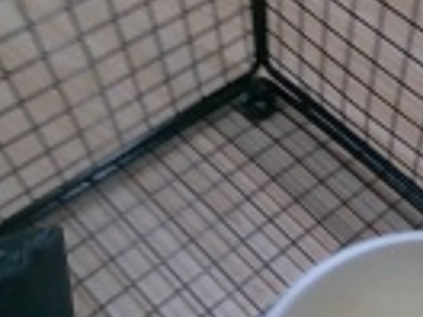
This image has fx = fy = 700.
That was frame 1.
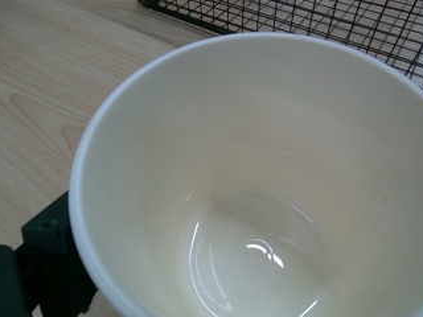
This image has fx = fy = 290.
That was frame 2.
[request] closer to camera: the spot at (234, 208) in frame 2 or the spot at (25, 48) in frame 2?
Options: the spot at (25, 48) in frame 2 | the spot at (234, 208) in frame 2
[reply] the spot at (234, 208) in frame 2
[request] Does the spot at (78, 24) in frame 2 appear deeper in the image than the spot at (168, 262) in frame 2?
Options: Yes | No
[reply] Yes
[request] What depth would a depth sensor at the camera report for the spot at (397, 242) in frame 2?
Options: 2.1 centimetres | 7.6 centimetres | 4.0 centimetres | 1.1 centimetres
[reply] 7.6 centimetres
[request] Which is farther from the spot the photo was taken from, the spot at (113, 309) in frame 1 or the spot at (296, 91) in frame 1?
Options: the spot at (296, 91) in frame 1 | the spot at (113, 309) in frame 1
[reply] the spot at (296, 91) in frame 1
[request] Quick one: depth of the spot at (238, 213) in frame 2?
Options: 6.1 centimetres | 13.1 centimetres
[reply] 13.1 centimetres
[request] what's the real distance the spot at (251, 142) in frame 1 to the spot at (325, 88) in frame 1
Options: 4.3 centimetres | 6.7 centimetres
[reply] 4.3 centimetres
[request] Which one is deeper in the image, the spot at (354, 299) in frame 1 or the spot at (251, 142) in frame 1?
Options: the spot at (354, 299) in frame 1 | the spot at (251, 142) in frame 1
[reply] the spot at (251, 142) in frame 1
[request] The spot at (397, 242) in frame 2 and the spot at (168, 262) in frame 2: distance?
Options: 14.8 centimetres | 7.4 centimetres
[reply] 7.4 centimetres
